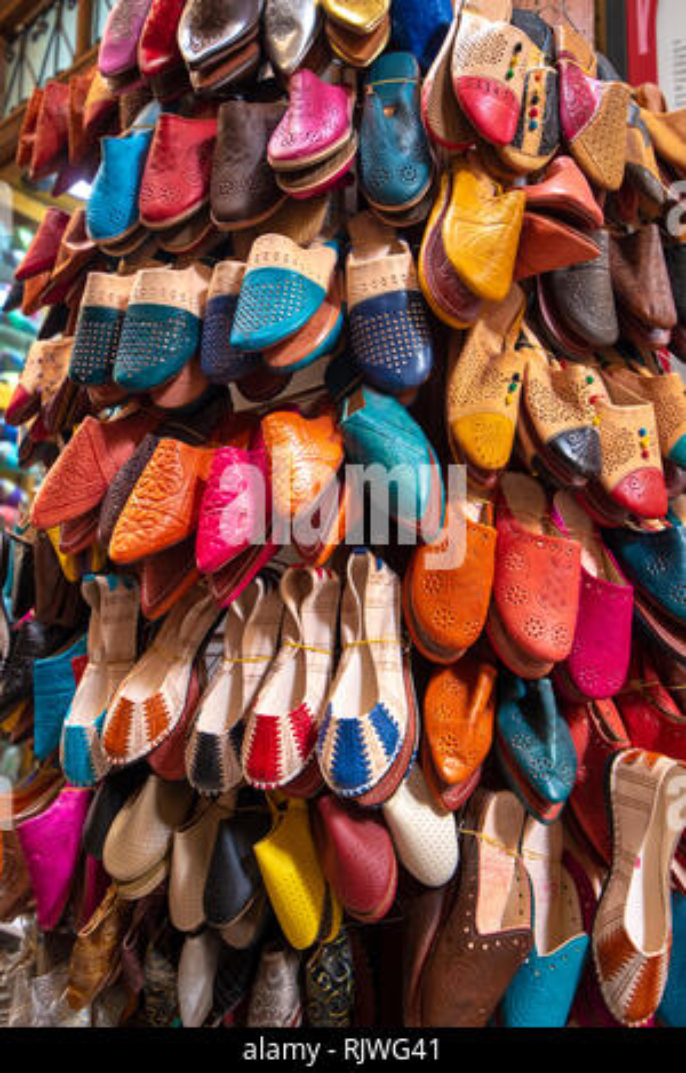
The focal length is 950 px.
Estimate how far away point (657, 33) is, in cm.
149.1
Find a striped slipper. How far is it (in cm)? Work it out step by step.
Position in the image: (293, 682)
Edge pixels: (268, 788), (321, 568)
Apparent size = √((321 − 268)² + (788 − 568)²) = 226 px
Physical size ≈ 23.7 cm
Depth = focal length × physical size / apparent size = 950 × 23.7 / 226 = 99.6 cm
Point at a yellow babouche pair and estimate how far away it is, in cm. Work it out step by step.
Position in the image: (296, 877)
Edge pixels: (275, 792), (314, 941)
Apparent size = √((314 − 275)² + (941 − 792)²) = 154 px
Physical size ≈ 15.8 cm
Depth = focal length × physical size / apparent size = 950 × 15.8 / 154 = 97.5 cm
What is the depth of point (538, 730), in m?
0.979
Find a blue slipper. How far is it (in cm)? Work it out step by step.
Position in the image: (280, 291)
Edge pixels: (238, 348), (312, 245)
Apparent size = √((312 − 238)² + (348 − 245)²) = 127 px
Physical size ≈ 12.7 cm
Depth = focal length × physical size / apparent size = 950 × 12.7 / 127 = 95.0 cm
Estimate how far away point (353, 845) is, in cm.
93.3
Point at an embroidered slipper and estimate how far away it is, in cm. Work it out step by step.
Position in the image: (367, 682)
Edge pixels: (355, 795), (376, 559)
Apparent size = √((376 − 355)² + (795 − 559)²) = 237 px
Physical size ≈ 24.0 cm
Depth = focal length × physical size / apparent size = 950 × 24.0 / 237 = 96.2 cm
